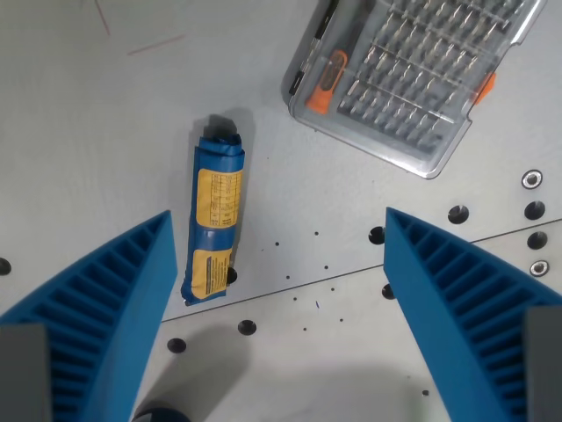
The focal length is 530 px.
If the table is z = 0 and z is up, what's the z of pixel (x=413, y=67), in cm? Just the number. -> 1.6
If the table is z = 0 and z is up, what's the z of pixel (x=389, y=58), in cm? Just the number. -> 1.6
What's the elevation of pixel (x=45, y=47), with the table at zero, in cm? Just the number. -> 0.0
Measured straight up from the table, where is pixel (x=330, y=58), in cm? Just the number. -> 1.7
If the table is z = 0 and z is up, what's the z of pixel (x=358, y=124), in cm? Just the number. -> 1.6
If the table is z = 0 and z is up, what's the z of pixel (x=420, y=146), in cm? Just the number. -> 1.6
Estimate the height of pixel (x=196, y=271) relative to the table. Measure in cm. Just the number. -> 2.7
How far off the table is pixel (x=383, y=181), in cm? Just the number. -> 0.0
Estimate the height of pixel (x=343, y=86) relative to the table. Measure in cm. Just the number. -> 1.8
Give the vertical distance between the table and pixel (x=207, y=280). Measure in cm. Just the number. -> 2.8
